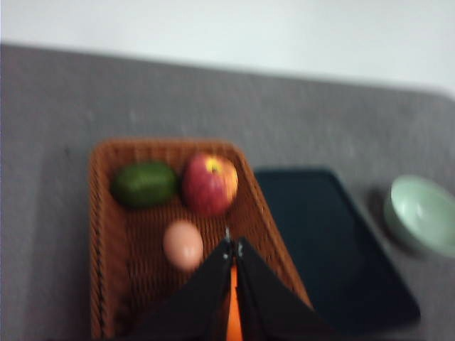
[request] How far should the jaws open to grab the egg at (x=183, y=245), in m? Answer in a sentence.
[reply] The real width of the egg at (x=183, y=245) is roughly 0.042 meters.
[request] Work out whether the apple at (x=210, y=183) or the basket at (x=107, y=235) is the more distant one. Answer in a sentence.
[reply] Of the apple at (x=210, y=183) and the basket at (x=107, y=235), the more distant from the viewpoint is the apple.
